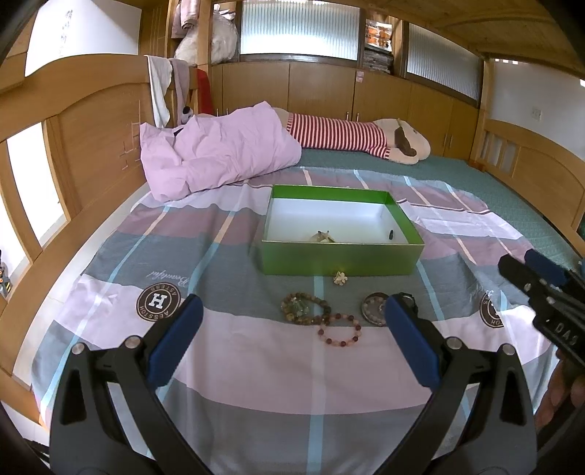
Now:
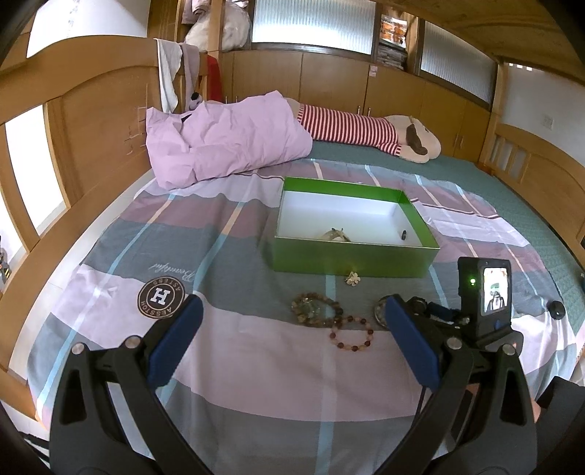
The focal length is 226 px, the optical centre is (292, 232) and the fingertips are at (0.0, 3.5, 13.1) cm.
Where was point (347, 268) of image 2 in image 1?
[334, 268]
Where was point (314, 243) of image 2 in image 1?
[302, 245]
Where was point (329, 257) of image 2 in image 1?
[317, 258]
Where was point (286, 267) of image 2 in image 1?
[275, 270]
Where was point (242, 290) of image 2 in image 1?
[235, 293]
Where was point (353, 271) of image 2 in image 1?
[340, 271]
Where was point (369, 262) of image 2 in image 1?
[356, 262]
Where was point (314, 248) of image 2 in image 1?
[301, 250]
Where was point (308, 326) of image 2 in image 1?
[297, 324]
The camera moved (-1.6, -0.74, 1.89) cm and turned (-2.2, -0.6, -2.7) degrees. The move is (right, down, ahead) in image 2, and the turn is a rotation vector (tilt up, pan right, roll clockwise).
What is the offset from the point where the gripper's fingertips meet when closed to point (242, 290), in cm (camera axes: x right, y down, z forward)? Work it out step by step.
Same point in image 1: (235, 293)
Lens distortion: small
Without the rotation = (235, 293) rotated by (2.2, 0.6, 2.7) degrees = (235, 281)
Shift in y = 281 - 290 = -9 px, too small to triangulate
Estimated depth ≈ 31.7 cm
Right of the camera ≈ -7.4 cm
Down from the camera ≈ 8.6 cm
Offset = (right, down, depth) - fingertips = (-7.4, 8.6, 31.7) - (0.0, 3.5, 13.1) = (-7.4, 5.1, 18.6) cm
Between the fingers? no
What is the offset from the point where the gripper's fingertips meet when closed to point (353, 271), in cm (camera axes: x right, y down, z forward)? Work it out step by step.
Same point in image 1: (340, 271)
Lens distortion: small
Without the rotation = (340, 271) rotated by (2.2, 0.6, 2.7) degrees = (340, 264)
Shift in x = 340 - 353 = -13 px
Pixels from centre = 340 - 292 = 48 px
Depth = (focal length · move right - pixels from centre · move ahead) / shift = (226 · (-1.6) - 48 · 1.89) / (-13) = (-361.6 - 90.72) / (-13) = -452.32 / (-13) = 34.8 cm
Right of the camera ≈ 9.7 cm
Down from the camera ≈ 6.3 cm
Offset = (right, down, depth) - fingertips = (9.7, 6.3, 34.8) - (0.0, 3.5, 13.1) = (9.7, 2.8, 21.7) cm
Between the fingers? no
